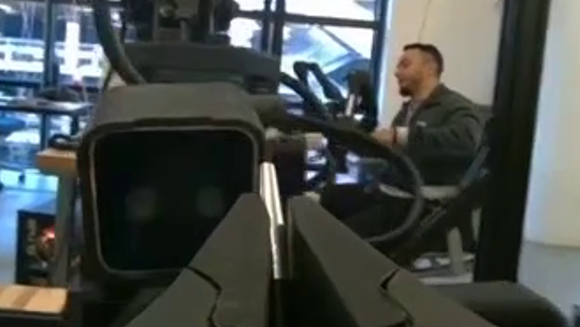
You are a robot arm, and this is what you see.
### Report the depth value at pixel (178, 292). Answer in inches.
2.7 in

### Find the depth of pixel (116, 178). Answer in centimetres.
15.4 cm

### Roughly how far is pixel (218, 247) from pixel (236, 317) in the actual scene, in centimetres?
2.1 cm

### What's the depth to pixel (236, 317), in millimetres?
63 mm

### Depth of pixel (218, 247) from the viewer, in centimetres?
8.3 cm

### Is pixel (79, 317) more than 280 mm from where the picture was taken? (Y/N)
N

